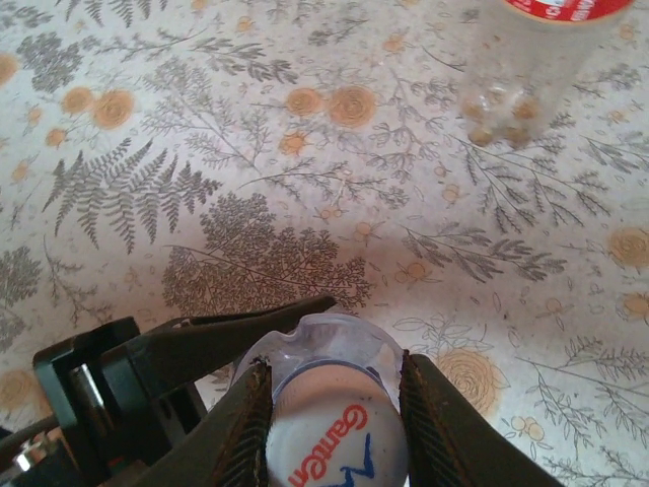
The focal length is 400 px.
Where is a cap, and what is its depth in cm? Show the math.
Pixel: (337, 435)
Edges: (271, 425), (402, 425)
Apparent size = 402 - 271 = 131 px
True size ~ 2.7 cm
Depth = focal length * true size / apparent size = 400 * 2.7 / 131 = 8.2 cm
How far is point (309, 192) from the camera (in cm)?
29.9
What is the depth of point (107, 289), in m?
0.30
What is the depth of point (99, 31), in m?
0.38
